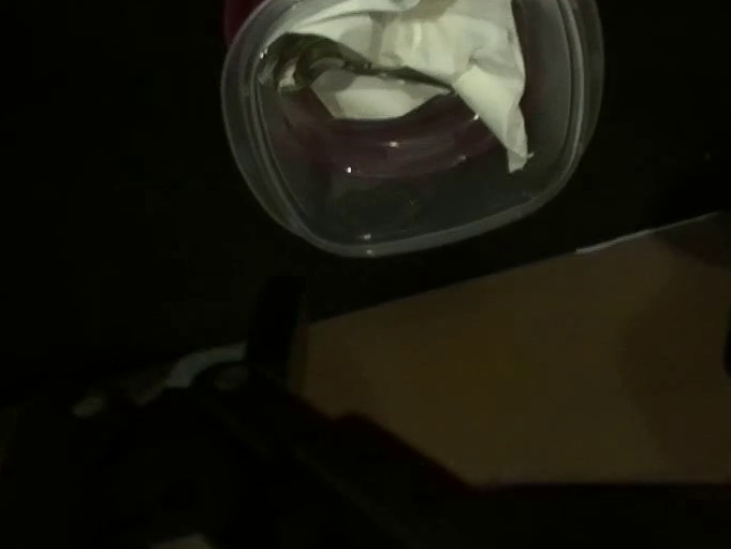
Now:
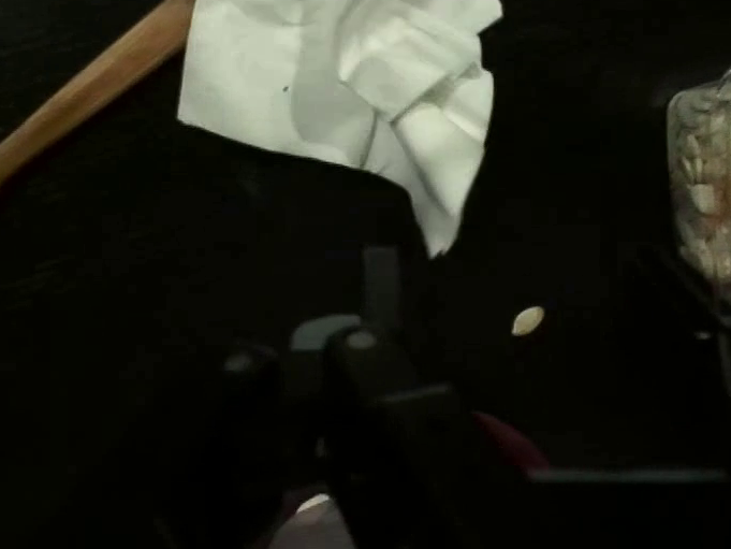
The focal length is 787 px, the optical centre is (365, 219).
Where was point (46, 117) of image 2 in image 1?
out of view
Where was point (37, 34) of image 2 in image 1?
out of view
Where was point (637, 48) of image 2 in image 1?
out of view
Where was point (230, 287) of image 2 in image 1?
out of view
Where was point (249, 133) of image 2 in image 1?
out of view
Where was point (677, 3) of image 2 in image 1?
out of view
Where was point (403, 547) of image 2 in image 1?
on the gripper
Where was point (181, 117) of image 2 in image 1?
out of view
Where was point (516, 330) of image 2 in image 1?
out of view
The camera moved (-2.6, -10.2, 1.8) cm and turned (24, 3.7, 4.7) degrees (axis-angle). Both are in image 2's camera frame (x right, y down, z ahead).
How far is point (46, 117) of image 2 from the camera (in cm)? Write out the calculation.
Match in image 1: out of view, so can't triangulate
Estimated depth: about 32.7 cm
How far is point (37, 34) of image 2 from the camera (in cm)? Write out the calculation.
Match in image 1: out of view, so can't triangulate
Estimated depth: about 32.5 cm
